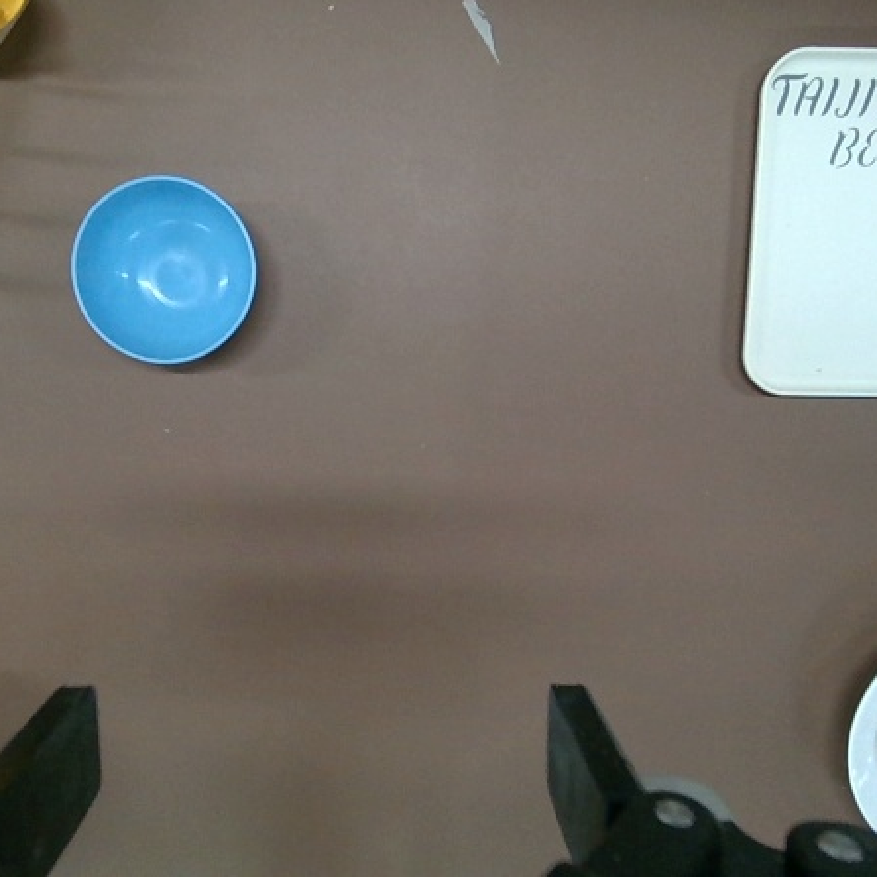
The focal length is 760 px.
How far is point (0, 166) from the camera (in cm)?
59.7
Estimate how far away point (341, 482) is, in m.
0.623
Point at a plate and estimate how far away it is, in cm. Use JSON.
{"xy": [872, 258], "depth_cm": 59.8}
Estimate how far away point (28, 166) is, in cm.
59.7
